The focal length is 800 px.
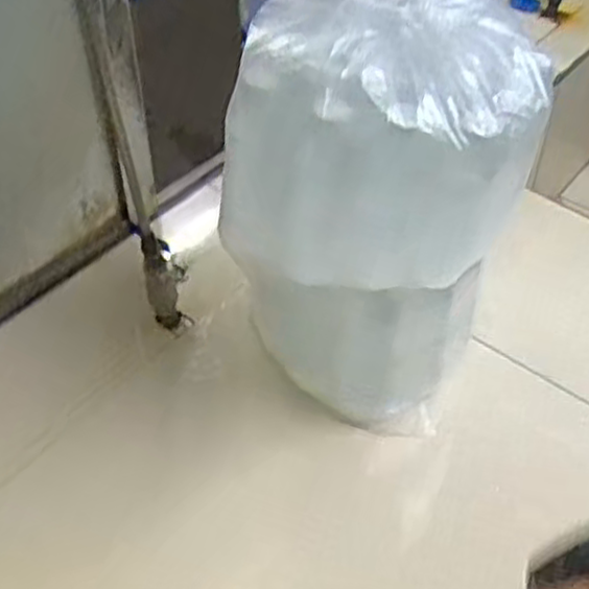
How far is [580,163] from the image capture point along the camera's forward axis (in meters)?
1.977

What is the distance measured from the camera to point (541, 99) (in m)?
0.630

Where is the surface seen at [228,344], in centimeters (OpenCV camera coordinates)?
(-7.8, 5.8, 95.8)

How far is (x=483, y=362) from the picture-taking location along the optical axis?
92.2 centimetres

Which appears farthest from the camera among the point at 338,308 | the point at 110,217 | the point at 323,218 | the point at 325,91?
the point at 110,217

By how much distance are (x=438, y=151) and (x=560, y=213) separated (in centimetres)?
69.9

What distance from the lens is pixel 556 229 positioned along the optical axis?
126.3cm

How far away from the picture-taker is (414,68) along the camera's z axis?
0.598 metres

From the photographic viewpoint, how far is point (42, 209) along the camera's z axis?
36.45 inches

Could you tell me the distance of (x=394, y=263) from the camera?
0.703 metres

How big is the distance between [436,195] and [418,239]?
0.178ft

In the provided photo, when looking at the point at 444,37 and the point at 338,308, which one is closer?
the point at 444,37

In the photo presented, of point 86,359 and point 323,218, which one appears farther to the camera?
point 86,359

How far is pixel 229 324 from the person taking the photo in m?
0.960

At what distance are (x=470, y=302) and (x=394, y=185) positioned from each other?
239 millimetres

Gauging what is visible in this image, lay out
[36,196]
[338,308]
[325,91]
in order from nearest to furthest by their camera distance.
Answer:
[325,91] < [338,308] < [36,196]

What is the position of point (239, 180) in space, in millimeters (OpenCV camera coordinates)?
(-47, -98, 691)

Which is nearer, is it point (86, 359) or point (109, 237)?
point (86, 359)

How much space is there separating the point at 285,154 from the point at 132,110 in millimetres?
409

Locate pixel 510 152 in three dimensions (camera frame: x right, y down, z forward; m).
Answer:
(0.176, -0.115, 0.643)

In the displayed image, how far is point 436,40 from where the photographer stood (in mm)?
616

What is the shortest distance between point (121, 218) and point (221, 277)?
170 millimetres

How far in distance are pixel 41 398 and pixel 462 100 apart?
59.1cm
